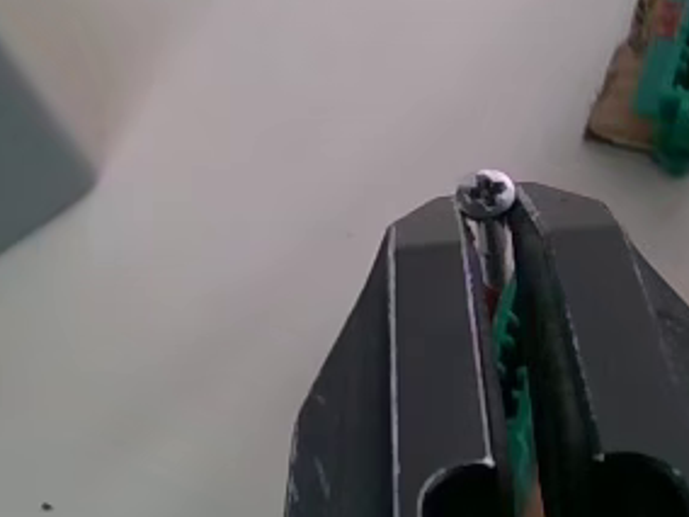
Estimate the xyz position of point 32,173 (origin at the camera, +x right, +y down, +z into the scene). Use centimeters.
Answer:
(-4.8, -1.3, 14.9)

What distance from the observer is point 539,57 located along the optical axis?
15.0cm

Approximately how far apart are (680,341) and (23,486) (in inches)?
3.72

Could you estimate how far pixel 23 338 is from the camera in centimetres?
14.3

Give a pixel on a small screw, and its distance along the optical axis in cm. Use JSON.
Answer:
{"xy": [483, 195], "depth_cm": 10.1}

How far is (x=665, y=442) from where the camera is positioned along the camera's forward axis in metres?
0.063

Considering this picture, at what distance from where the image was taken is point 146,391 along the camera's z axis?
0.135m

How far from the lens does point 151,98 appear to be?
0.162 metres

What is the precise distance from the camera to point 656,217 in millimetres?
133

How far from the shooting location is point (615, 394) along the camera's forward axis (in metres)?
0.066

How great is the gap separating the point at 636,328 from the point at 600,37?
0.295 ft

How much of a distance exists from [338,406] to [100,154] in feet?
0.326

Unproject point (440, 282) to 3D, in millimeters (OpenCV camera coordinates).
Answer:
(8, 2, 80)

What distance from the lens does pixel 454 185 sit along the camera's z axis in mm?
141
